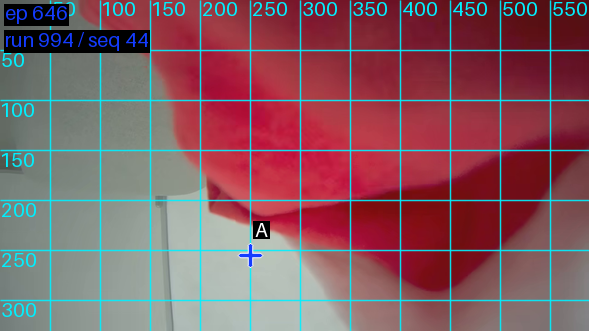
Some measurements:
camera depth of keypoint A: 67.0 cm
